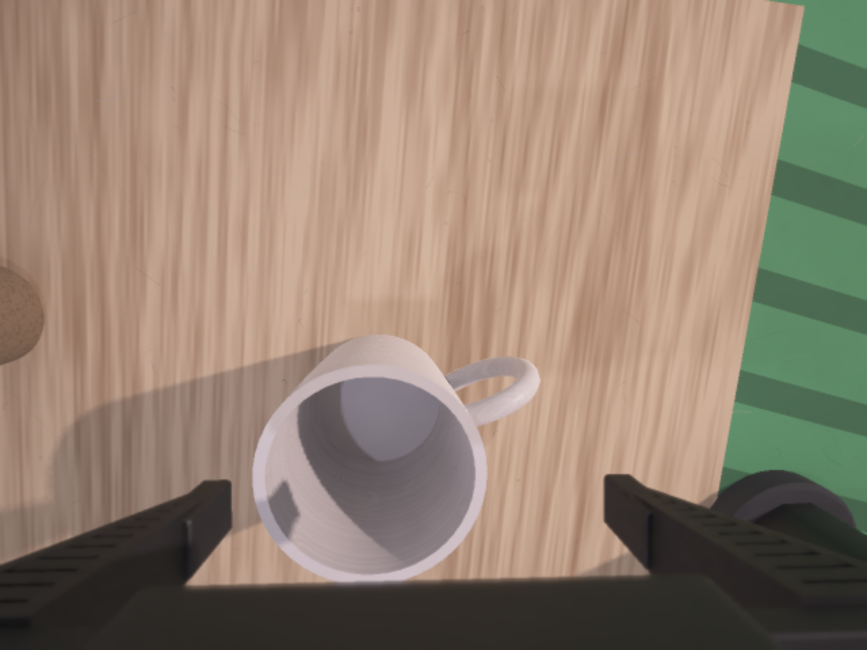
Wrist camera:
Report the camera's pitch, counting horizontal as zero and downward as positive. About 80°
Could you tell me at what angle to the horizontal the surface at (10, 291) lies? About 89°
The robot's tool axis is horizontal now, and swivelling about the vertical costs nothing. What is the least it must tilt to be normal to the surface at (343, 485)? About 3°
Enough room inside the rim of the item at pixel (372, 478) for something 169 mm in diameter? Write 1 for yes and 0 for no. 0
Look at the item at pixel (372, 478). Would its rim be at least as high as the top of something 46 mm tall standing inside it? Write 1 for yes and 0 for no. 1
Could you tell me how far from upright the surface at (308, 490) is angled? About 3°
